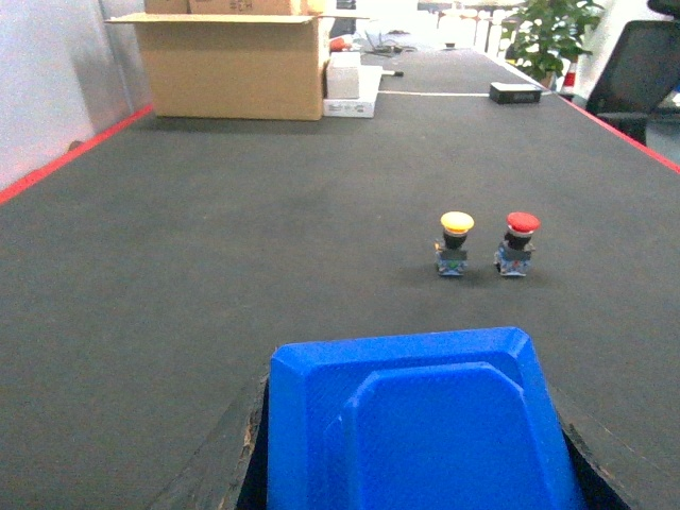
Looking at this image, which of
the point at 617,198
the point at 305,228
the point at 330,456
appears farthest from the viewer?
the point at 617,198

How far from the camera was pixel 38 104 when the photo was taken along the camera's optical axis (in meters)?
0.903

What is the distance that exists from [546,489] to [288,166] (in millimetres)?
885

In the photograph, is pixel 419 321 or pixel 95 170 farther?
pixel 95 170

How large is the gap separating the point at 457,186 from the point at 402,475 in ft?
2.649

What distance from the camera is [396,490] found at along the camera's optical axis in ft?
0.206

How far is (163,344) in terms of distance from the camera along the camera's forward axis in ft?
1.530

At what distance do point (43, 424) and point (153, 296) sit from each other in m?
0.185

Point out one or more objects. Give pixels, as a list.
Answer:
- cardboard box [235,64]

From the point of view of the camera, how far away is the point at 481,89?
4.953 feet

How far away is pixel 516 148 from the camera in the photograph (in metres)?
1.003

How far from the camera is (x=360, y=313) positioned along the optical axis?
19.96 inches

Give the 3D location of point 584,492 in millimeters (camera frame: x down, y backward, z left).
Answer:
(38, -73, -40)

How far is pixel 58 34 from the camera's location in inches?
37.47

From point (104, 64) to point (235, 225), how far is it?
76.9cm

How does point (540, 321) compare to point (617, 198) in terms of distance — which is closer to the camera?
point (540, 321)

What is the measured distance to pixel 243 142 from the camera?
102.3cm

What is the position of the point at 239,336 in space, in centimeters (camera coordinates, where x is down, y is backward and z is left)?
(7.7, -47.7, 12.4)
